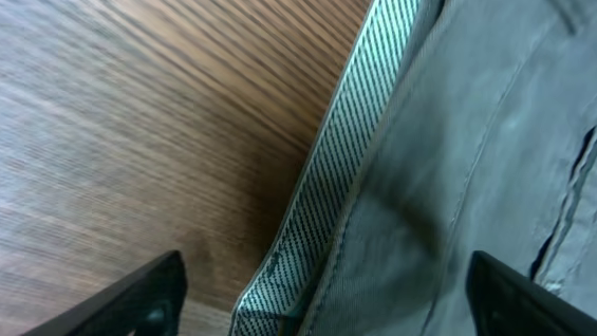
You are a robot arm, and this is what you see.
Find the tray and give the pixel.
can't see any tray
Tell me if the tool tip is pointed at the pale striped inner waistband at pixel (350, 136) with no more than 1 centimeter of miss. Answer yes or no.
no
